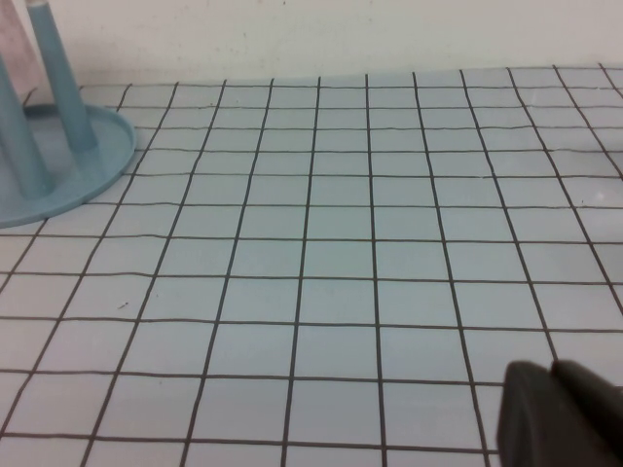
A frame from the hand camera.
From the camera's point of view, is pixel <587, 72> or the cup stand farther away? Don't guess: give 'can't see it' if it isn't shown.
Pixel <587, 72>
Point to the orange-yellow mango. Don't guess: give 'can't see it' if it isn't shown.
can't see it
